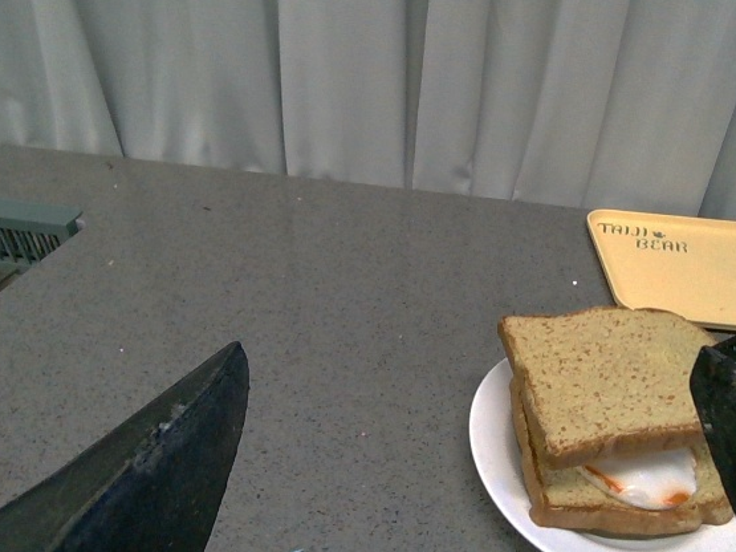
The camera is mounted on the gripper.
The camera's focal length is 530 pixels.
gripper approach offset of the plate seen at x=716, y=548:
10.8 cm
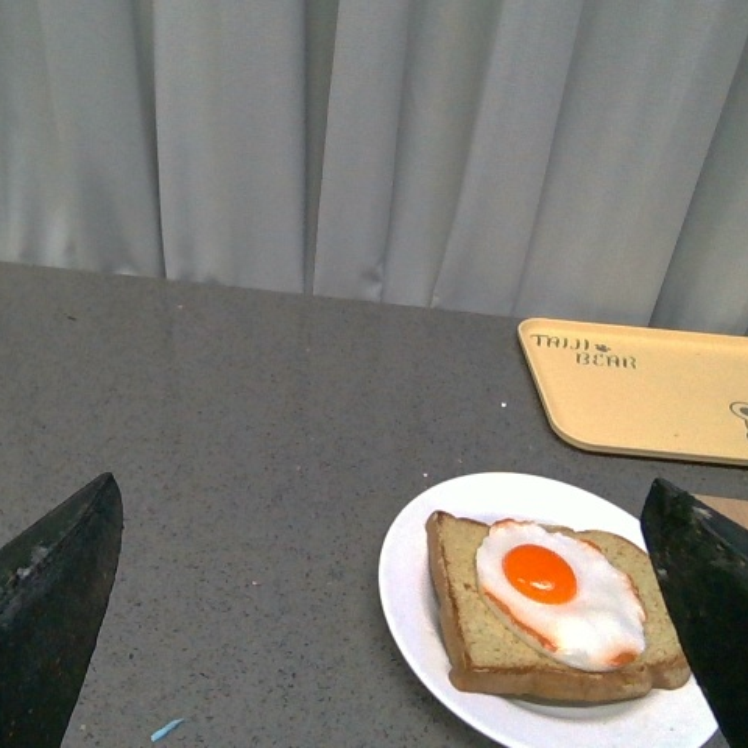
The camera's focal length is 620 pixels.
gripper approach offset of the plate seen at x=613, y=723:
10.6 cm
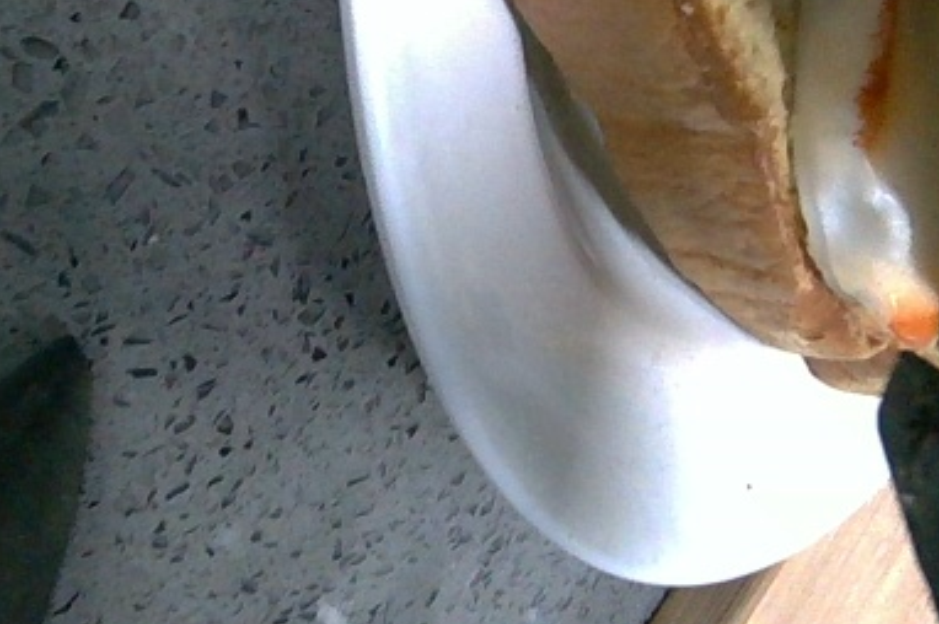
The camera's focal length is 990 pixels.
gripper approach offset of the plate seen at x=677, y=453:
1.8 cm
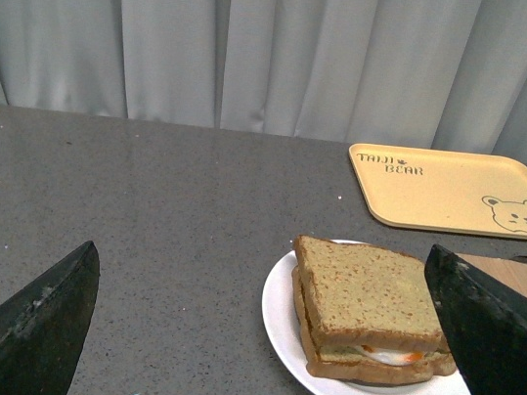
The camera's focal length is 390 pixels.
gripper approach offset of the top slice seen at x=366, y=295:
16.1 cm
